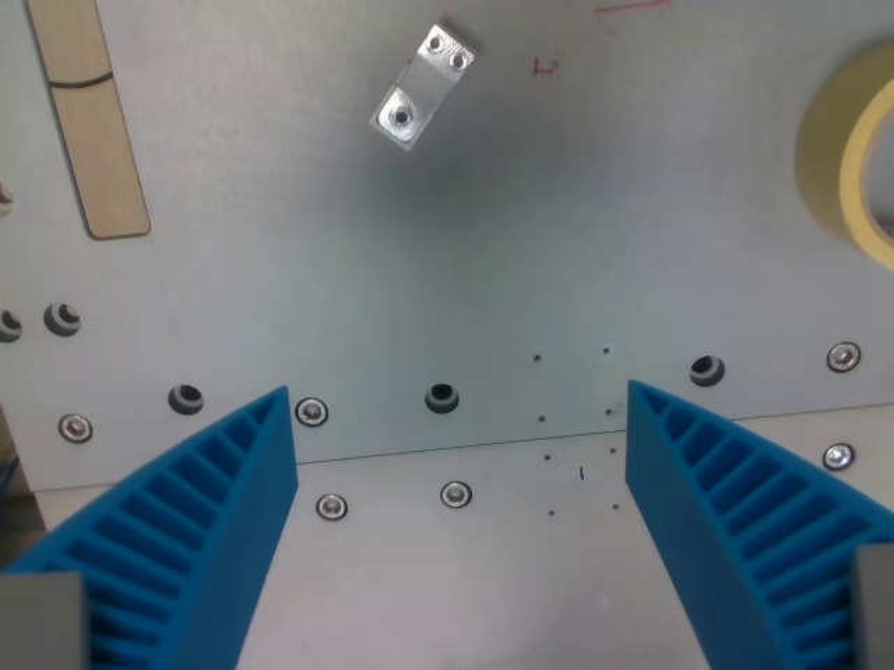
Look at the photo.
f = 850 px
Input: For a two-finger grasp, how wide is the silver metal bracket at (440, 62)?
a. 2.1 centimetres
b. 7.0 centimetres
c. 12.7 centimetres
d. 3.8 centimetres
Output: a
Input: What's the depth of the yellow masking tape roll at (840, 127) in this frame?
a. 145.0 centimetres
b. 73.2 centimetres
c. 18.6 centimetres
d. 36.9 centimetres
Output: d
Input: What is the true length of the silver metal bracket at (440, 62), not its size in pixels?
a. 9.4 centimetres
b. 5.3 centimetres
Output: b
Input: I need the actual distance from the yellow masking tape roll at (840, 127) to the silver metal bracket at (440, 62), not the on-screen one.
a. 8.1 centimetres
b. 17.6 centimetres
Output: b
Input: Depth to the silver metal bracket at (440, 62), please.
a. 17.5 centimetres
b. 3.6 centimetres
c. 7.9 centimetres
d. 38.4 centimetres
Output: d
